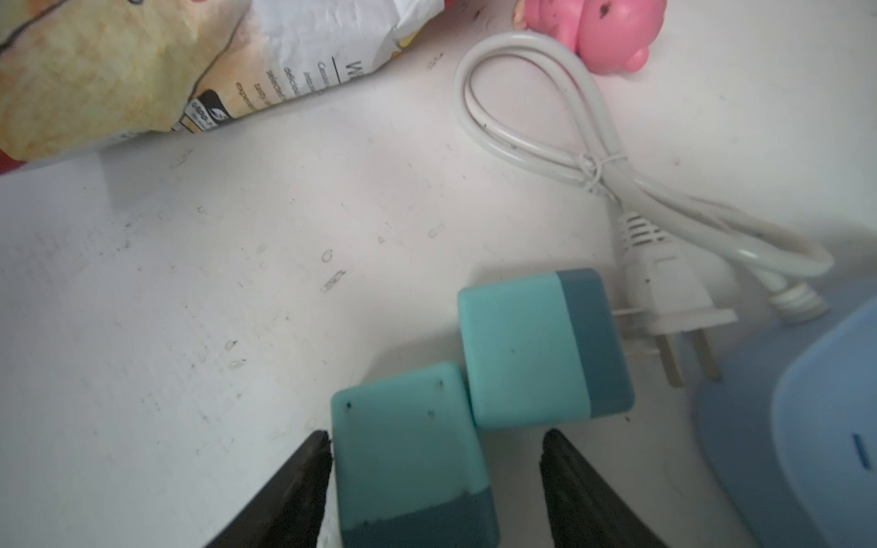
With a gradient filter shading the upper part of the frame, which of the plug at [668, 295] or the pink toy at [607, 29] receives heavier shading? Format: JSON
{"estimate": "the pink toy"}
Pulling the plug at [668, 295] to centre it in the picture: is the trailing edge its right or left side? Format: JSON
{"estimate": "right"}
With two side-by-side cameras at this spot, which would have the bigger pixel offset between views: the pink toy at [607, 29] or the blue socket block at [546, 368]? Format: JSON
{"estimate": "the blue socket block"}
